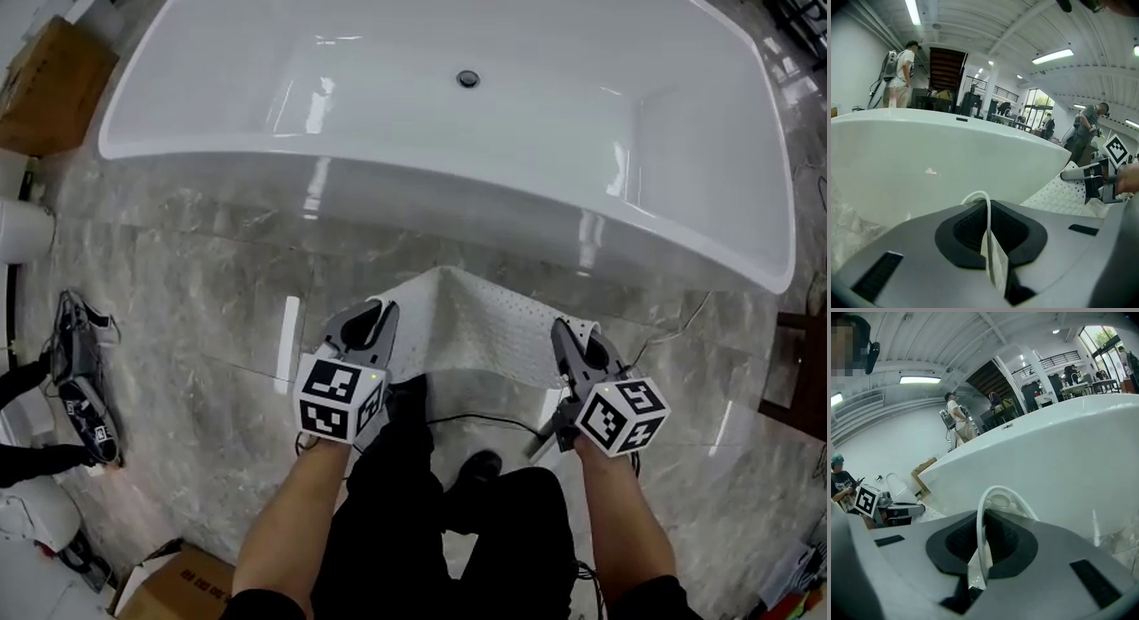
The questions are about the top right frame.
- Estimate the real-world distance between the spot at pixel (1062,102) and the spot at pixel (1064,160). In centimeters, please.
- It comes to 594.8 cm.
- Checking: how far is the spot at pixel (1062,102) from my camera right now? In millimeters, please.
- 3871 mm.
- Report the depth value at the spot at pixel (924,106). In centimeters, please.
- It's roughly 237.3 cm from the lens.
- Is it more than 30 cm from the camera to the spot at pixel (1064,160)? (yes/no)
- yes
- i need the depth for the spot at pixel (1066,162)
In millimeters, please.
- I'd estimate 574 mm.
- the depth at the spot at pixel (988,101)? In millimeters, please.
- 2920 mm from the camera.
